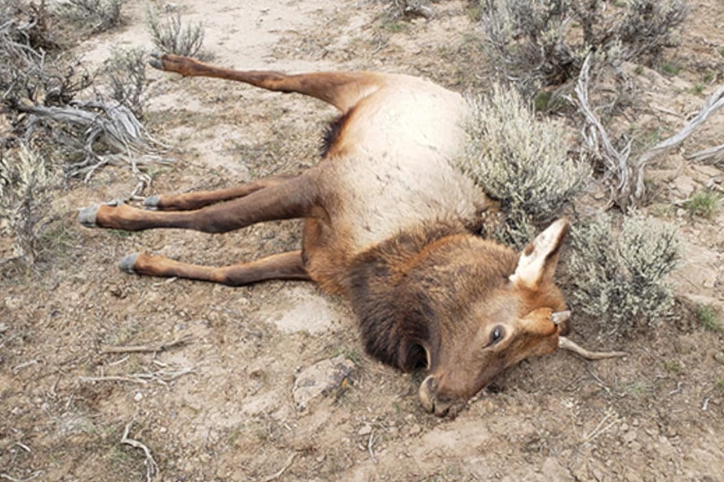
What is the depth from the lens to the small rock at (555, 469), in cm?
297.9
